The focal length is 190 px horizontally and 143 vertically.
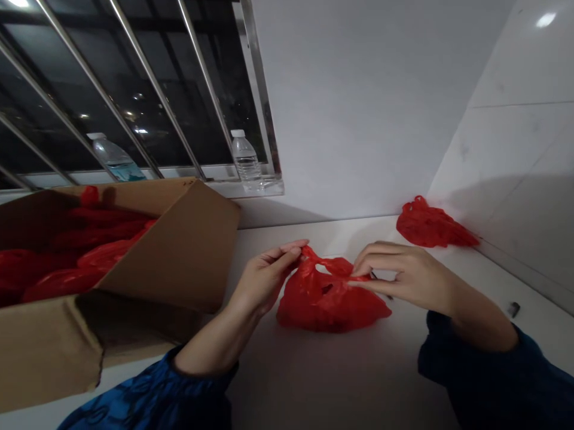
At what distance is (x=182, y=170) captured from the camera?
79.8 cm

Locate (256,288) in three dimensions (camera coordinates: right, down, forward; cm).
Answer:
(-3.6, 12.1, 24.5)

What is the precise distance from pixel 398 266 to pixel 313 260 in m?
0.116

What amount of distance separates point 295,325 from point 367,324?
0.129 m

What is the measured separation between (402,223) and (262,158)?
0.621 metres

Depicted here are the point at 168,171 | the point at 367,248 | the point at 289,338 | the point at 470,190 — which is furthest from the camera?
the point at 168,171

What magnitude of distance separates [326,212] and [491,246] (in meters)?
0.491

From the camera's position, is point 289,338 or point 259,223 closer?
point 289,338

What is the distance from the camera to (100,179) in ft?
2.709

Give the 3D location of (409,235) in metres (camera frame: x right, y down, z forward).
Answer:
(0.389, 0.086, 0.538)

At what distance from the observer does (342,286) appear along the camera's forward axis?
0.783 ft

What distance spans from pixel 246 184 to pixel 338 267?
503mm

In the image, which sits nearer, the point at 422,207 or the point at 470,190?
the point at 470,190

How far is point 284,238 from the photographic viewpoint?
668mm

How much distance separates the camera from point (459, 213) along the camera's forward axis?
0.513m

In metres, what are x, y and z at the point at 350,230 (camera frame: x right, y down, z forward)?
(0.226, 0.072, 0.637)

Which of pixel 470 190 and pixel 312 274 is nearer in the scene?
pixel 312 274

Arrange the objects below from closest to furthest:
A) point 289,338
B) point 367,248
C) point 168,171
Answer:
1. point 367,248
2. point 289,338
3. point 168,171

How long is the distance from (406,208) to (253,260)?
2.054 feet

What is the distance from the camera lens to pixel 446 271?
6.58 inches

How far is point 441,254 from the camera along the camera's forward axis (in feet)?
1.551

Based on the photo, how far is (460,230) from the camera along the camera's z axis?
1.585ft

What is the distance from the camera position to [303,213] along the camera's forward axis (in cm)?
63.8
